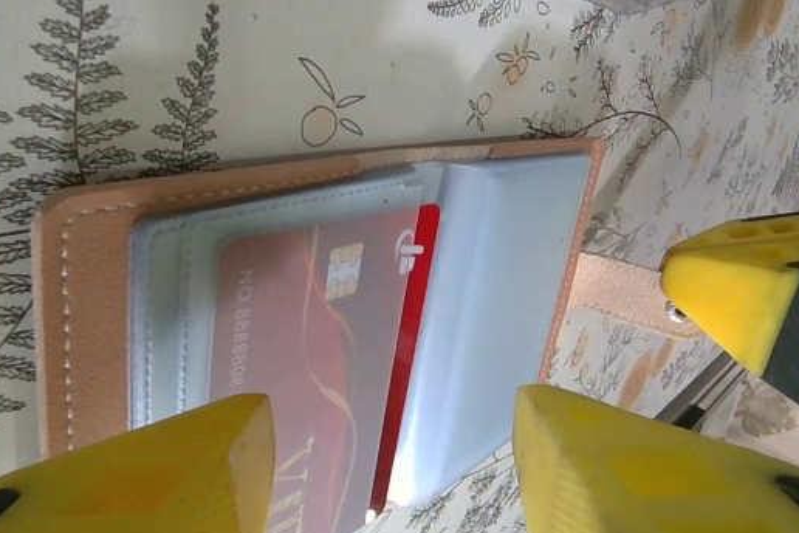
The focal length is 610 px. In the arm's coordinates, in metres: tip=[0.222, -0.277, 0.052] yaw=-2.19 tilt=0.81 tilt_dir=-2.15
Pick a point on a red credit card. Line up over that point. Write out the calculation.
Red credit card: pixel (310, 298)
Going straight down, the gripper lands at: (286, 344)
Offset right in the image ≈ 0.006 m
Offset up in the image ≈ 0.007 m
Image right, in the arm's axes = (cos(yaw), sin(yaw)) = (cos(-2.19), sin(-2.19)) = (-0.580, -0.814)
Image up, in the arm's axes = (-sin(yaw), cos(yaw)) = (0.814, -0.580)
Move = offset right · image right + offset up · image up = 0.006 · (-0.580, -0.814) + 0.007 · (0.814, -0.580) = (0.002, -0.009) m
Target = tip + move = (0.222, -0.277) + (0.002, -0.009) = (0.224, -0.286) m
Distance to move = √(0.002² + (-0.009)²) = 0.009 m
Lined up before the move (within 0.02 m)? 0.009 < 0.02, so yes
